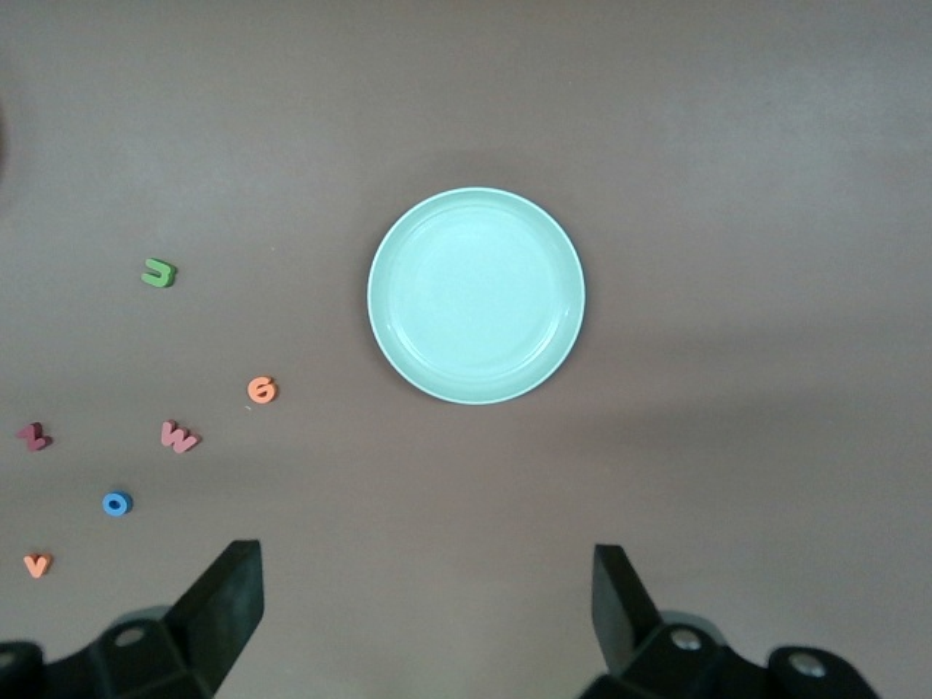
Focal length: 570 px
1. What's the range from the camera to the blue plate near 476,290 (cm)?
About 53.4 cm.
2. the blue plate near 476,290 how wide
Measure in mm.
Something like 197 mm.
